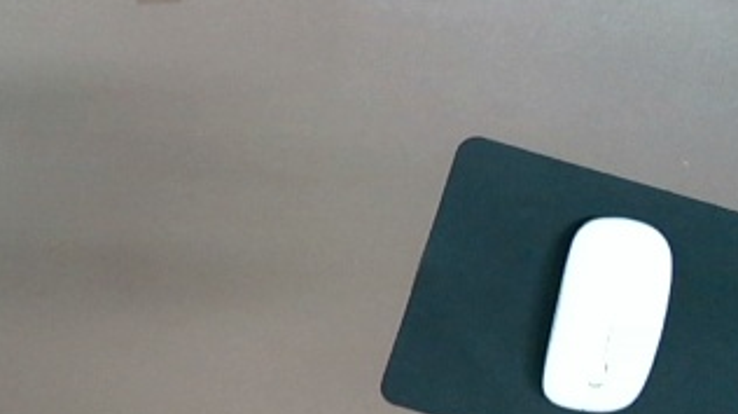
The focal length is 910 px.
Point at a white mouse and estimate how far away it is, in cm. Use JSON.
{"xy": [620, 270], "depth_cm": 48.5}
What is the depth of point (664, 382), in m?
0.518
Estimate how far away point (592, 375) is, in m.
0.499
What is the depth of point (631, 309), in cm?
48.9
